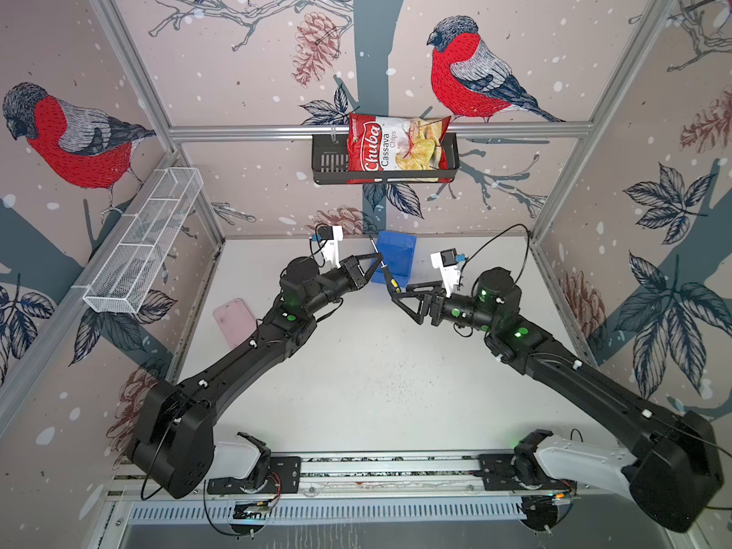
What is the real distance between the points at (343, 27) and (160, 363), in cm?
99.6
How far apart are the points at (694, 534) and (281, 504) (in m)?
0.865
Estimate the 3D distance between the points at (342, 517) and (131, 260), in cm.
72.8
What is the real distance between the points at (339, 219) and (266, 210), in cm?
26.5
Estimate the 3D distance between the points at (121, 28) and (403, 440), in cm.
115.0
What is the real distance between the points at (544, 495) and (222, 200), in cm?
121.8
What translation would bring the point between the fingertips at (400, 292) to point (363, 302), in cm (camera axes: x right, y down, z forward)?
-8.0, 1.8, -3.7
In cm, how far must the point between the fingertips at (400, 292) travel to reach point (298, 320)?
23.0
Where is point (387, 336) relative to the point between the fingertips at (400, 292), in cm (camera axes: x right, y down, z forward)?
-0.7, 15.2, 25.4
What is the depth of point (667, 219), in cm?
72.2
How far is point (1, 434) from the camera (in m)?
0.487
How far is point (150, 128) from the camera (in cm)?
90.0
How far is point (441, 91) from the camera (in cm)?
89.8
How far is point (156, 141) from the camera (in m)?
0.923
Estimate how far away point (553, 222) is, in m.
1.182
